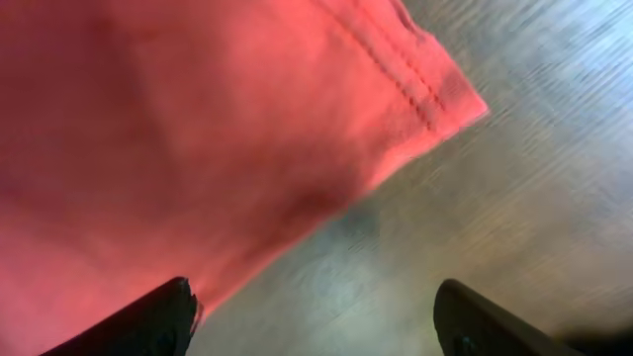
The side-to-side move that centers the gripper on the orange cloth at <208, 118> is 3.5cm left.
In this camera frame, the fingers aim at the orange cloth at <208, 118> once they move up.
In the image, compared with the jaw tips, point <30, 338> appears lower.
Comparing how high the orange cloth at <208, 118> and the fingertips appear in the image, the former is higher.
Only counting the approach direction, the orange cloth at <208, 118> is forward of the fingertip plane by 3.2cm.
